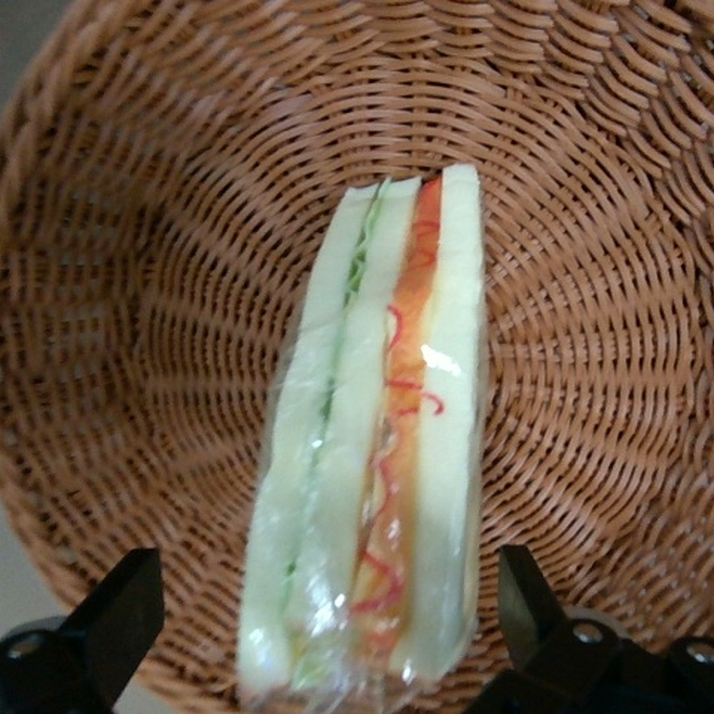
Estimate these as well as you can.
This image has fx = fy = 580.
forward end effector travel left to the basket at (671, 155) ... 1.7 in
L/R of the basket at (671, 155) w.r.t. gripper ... right
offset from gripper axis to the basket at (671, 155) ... 3.9 in right and 4.5 in up
